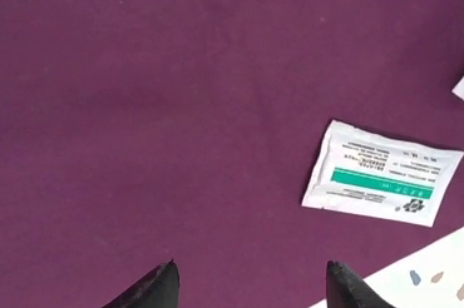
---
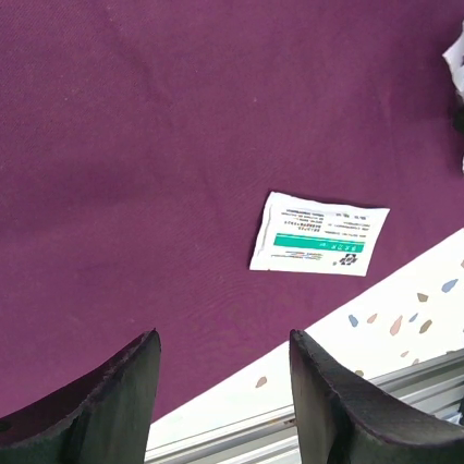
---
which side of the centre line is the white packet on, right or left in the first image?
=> right
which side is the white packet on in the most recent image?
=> right
